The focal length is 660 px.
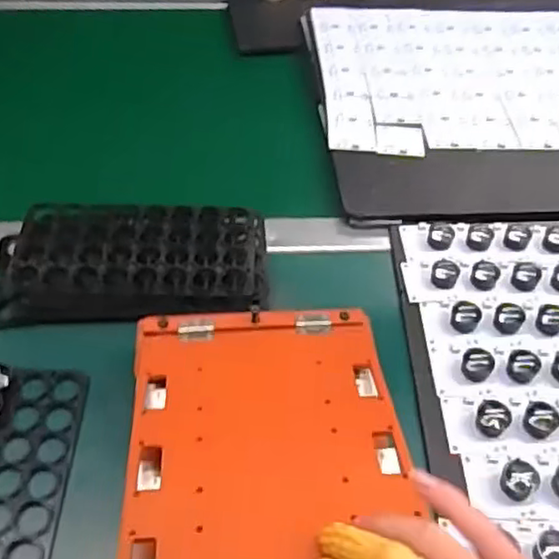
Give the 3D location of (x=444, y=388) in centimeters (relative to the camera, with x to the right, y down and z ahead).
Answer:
(12.1, 8.0, 49.2)

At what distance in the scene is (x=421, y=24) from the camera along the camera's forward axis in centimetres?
80.9

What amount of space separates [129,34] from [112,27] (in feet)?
0.10

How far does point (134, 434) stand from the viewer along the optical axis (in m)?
0.40

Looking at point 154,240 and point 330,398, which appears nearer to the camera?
point 330,398

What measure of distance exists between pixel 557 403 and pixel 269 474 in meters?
0.24

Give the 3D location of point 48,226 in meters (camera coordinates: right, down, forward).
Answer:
(-0.196, -0.045, 0.555)

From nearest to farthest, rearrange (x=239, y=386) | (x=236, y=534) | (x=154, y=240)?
(x=236, y=534)
(x=239, y=386)
(x=154, y=240)

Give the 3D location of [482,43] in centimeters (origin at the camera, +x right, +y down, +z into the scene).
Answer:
(24.2, -28.2, 78.6)

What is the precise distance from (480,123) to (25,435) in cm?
52.9

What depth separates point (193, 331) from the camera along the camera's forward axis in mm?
472

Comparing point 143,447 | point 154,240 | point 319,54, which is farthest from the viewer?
point 319,54

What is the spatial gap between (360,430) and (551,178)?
1.212 feet

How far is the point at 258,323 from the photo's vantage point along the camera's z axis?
1.580ft

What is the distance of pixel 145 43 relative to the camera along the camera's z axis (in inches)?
33.72

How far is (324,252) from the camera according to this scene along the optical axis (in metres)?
0.58

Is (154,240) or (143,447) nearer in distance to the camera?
(143,447)

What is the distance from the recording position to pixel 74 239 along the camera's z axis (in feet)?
1.80

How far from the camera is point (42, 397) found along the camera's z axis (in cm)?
47.3

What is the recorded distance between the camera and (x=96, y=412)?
470 millimetres

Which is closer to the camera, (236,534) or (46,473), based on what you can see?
(236,534)

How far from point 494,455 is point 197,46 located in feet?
2.02

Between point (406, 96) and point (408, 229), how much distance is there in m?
0.20
